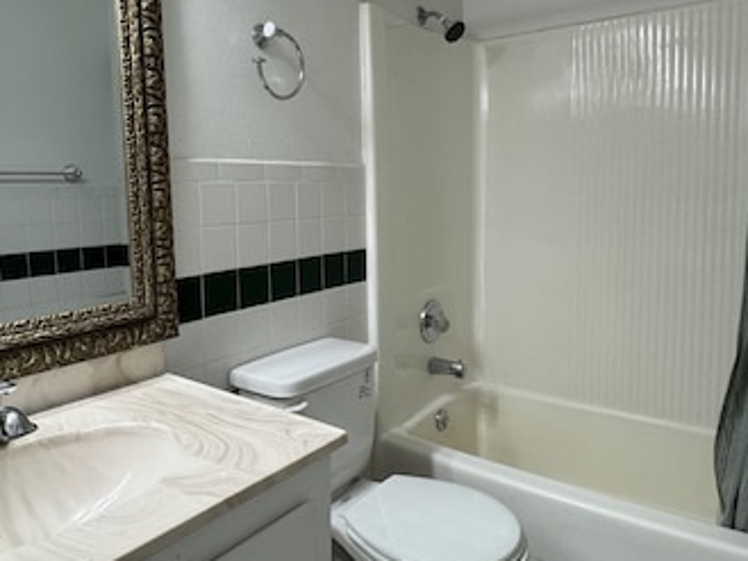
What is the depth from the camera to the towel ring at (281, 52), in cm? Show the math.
Opposite edges: (269, 20), (289, 100)
Physical size parallel to the image plane ≈ 21.5 cm
Size in the image = sqrt((289 - 269)^2 + (100 - 20)^2) = 82 px
Focal length ≈ 570 px
Depth = focal length * physical size / size in the image = 570 * 21.5 / 82 = 149.5 cm
